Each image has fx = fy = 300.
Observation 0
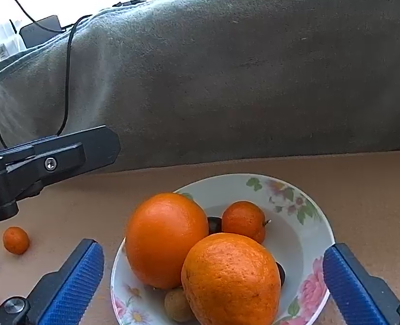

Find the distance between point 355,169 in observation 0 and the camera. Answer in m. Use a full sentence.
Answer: Seen from the camera, point 355,169 in observation 0 lies at a depth of 0.261m.
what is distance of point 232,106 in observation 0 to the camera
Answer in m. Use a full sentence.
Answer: Looking through the camera, point 232,106 in observation 0 is about 0.266m away.
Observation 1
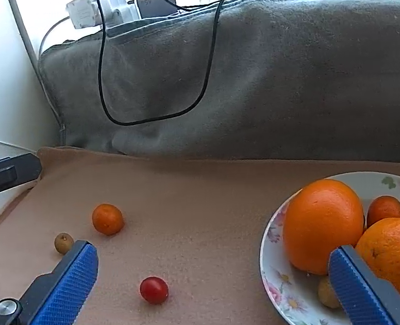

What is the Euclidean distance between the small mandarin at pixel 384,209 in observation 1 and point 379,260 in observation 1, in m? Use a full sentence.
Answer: In the real scene, the small mandarin at pixel 384,209 in observation 1 and point 379,260 in observation 1 are separated by 0.073m, point to point.
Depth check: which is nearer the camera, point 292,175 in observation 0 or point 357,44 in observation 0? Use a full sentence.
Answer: Of point 292,175 in observation 0 and point 357,44 in observation 0, the camera is closer to point 357,44 in observation 0.
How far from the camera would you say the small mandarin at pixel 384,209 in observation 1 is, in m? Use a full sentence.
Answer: The small mandarin at pixel 384,209 in observation 1 lies at roughly 0.209m from the camera.
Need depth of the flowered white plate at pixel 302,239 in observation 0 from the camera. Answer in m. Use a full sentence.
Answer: Along the camera's viewing axis, the flowered white plate at pixel 302,239 in observation 0 is 0.215m out.
